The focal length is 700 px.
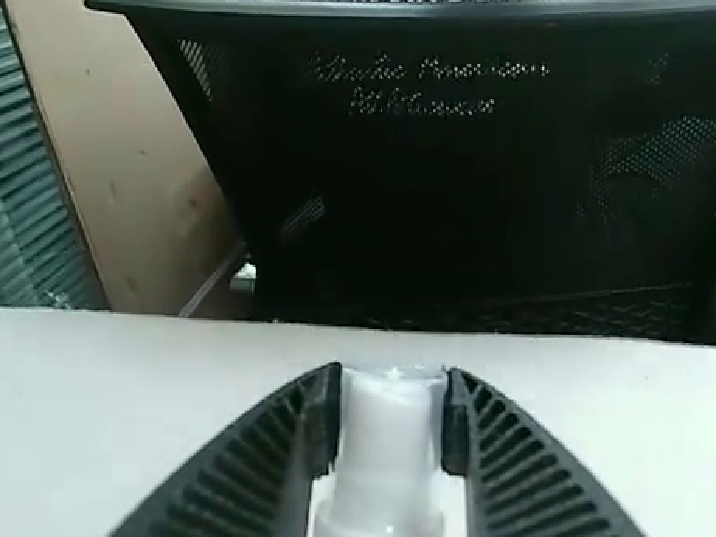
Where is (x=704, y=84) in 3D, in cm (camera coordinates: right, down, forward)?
(20.5, -11.0, 40.3)

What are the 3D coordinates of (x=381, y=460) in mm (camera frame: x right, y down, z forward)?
(4, 36, 129)

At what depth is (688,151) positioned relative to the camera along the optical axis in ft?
1.466

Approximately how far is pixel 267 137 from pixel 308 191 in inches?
2.19

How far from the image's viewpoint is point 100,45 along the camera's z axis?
110.1 cm

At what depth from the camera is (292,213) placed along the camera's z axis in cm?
59.3

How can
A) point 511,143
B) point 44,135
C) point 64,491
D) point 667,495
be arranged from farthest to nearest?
point 44,135 > point 511,143 > point 64,491 > point 667,495

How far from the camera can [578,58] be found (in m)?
0.395

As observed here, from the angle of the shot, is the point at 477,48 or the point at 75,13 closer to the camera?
the point at 477,48

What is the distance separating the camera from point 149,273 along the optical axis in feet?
4.028

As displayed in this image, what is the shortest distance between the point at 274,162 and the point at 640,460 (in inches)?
13.84

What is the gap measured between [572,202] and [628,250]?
0.232 feet

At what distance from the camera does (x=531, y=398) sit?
36.0 centimetres

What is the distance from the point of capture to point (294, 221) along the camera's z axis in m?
0.599

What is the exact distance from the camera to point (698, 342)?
56.3 centimetres

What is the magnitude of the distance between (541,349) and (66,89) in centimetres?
87.7

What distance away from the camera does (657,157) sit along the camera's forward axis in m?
0.454

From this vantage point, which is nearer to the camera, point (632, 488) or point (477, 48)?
point (632, 488)

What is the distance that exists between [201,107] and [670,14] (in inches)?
13.04

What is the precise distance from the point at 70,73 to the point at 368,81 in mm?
745

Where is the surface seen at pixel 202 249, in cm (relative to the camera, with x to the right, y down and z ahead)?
(-29.3, -3.6, 137.0)

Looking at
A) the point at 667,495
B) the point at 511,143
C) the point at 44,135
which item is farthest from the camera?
the point at 44,135

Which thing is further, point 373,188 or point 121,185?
point 121,185
